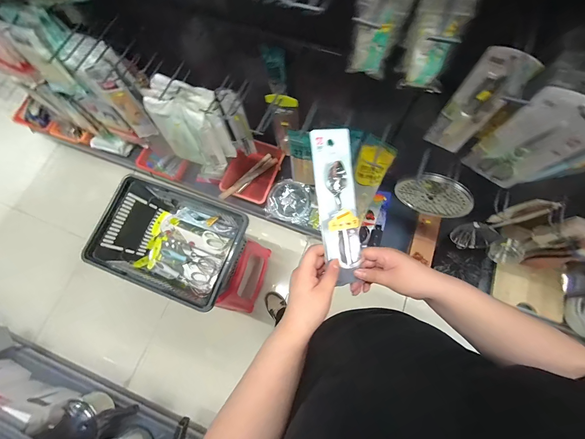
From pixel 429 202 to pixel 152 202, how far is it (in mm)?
990

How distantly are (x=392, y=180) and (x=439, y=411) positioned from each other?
3.325 feet

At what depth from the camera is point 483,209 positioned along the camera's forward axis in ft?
3.260

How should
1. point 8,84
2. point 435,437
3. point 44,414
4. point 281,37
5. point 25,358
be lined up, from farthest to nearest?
point 8,84
point 25,358
point 44,414
point 281,37
point 435,437

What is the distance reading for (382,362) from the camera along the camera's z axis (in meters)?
0.385

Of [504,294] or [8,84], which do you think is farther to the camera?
[8,84]

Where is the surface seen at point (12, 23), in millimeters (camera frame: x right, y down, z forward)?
(-863, -603, 825)

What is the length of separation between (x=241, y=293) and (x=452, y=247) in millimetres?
1014

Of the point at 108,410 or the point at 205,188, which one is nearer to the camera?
the point at 108,410

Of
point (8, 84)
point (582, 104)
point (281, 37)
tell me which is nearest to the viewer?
point (582, 104)

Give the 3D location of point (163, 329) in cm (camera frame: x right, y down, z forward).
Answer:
(-77.5, 66.1, 160.5)

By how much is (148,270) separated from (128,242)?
150 millimetres

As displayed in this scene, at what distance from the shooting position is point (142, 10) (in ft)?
3.125

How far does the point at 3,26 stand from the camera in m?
0.830

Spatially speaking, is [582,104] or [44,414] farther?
[44,414]

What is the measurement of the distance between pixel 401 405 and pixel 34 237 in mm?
2063

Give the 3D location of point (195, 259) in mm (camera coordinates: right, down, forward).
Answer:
(-333, 138, 917)

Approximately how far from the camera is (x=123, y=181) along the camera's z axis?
0.903m

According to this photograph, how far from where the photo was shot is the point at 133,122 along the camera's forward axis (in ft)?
3.574

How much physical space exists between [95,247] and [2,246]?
3.971 ft

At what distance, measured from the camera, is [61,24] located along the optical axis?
86.1cm

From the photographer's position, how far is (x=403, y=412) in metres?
0.355

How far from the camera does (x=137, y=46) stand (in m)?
1.015
